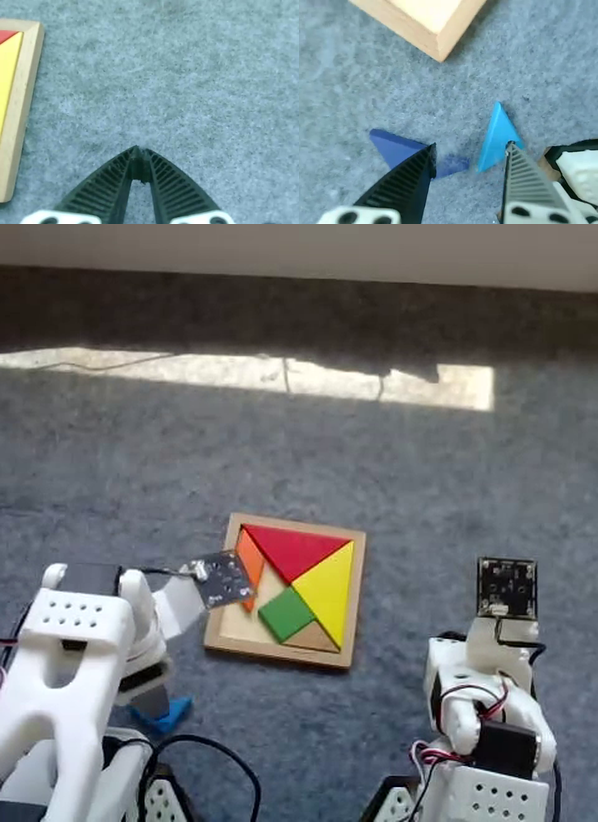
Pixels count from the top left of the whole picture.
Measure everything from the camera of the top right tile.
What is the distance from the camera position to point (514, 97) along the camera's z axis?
128 mm

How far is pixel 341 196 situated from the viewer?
0.501 feet

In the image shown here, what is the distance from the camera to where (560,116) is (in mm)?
135

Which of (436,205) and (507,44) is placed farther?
(436,205)

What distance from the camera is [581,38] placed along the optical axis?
0.115 meters

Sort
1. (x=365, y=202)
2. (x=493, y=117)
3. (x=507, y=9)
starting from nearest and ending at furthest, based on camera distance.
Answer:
(x=365, y=202)
(x=507, y=9)
(x=493, y=117)

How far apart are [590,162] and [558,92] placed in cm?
5.1

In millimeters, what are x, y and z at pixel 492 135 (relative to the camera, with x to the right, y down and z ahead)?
(27, 14, 132)

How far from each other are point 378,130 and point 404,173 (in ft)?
0.147

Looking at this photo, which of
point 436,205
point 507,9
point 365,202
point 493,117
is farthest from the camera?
point 436,205

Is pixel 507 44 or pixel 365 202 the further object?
pixel 507 44

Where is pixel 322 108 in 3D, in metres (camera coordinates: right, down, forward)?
(-0.075, -0.002, 0.125)

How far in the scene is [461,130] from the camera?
136 millimetres

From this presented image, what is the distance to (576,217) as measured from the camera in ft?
0.226

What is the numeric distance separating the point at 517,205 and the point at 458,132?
0.067m

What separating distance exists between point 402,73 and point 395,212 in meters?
0.073

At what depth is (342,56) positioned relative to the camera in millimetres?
114

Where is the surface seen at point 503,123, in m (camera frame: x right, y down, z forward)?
(0.033, 0.007, 0.129)

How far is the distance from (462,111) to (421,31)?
0.051 metres

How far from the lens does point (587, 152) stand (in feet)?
0.466

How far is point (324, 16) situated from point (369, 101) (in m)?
0.049

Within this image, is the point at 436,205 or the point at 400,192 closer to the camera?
the point at 400,192

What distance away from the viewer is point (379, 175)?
0.482 feet
